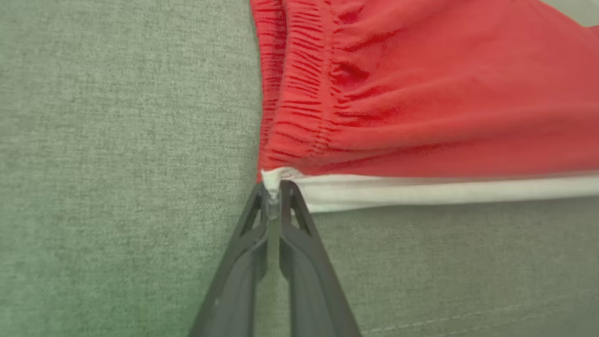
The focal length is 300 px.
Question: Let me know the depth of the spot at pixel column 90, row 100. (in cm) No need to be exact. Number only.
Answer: 10

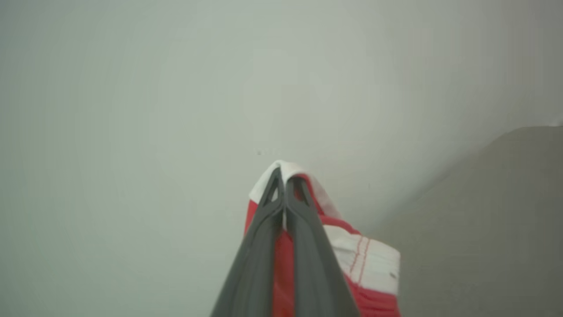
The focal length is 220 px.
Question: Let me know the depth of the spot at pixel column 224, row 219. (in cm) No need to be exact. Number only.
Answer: 53

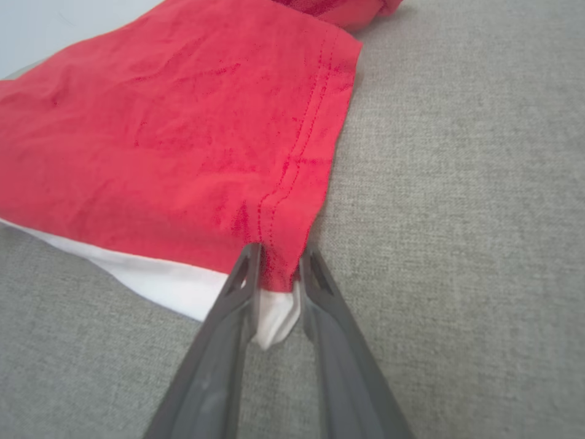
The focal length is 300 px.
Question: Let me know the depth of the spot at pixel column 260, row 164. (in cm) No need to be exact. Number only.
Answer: 13

